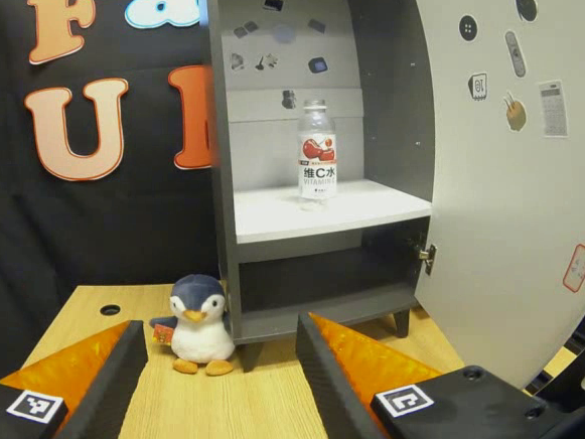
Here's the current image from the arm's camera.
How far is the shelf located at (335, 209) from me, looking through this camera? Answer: about 22.1 inches
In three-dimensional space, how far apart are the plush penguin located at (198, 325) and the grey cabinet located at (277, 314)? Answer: about 5.7 inches
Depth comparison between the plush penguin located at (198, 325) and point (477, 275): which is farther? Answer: the plush penguin located at (198, 325)
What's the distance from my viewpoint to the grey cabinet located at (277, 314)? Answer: about 22.7 inches
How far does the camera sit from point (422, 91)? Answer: about 20.3 inches
